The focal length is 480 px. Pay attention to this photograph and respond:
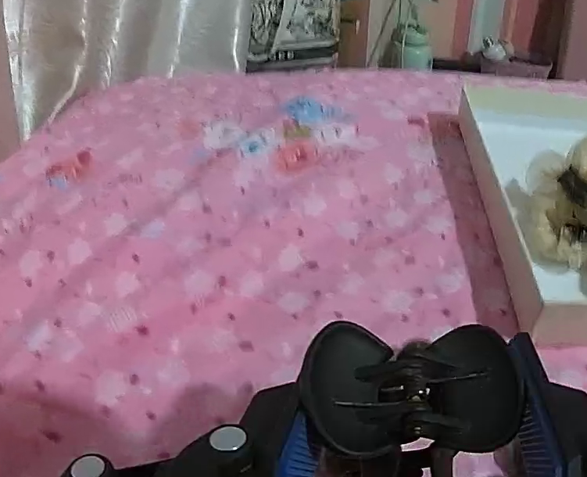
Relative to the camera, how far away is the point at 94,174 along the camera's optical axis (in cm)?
33.1

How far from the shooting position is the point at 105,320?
22.0cm

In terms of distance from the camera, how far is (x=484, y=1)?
44.93 inches

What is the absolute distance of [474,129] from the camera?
12.32 inches

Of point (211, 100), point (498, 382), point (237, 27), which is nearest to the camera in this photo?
point (498, 382)

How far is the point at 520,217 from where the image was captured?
280 mm

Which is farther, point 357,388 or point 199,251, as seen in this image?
point 199,251

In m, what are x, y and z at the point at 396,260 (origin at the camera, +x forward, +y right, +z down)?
(0.258, 0.056, 0.012)

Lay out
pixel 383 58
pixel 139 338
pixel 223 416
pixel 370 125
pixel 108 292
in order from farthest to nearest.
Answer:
1. pixel 383 58
2. pixel 370 125
3. pixel 108 292
4. pixel 139 338
5. pixel 223 416

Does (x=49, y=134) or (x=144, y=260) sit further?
(x=49, y=134)

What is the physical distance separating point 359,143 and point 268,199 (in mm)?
97

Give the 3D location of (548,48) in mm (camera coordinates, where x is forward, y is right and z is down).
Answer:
(1143, 689, -543)

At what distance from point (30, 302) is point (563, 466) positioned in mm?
258

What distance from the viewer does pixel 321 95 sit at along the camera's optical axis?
41.1 cm

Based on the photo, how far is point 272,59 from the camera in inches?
33.57

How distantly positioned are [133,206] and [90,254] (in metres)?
0.047

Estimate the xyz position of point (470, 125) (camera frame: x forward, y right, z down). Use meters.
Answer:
(0.325, 0.126, -0.083)

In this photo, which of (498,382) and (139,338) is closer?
(498,382)

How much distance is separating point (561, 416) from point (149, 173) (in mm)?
302

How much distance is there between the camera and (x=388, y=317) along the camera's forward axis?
228mm

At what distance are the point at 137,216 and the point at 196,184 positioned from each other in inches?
1.80

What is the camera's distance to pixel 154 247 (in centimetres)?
26.3

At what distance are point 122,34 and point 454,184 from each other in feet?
1.530
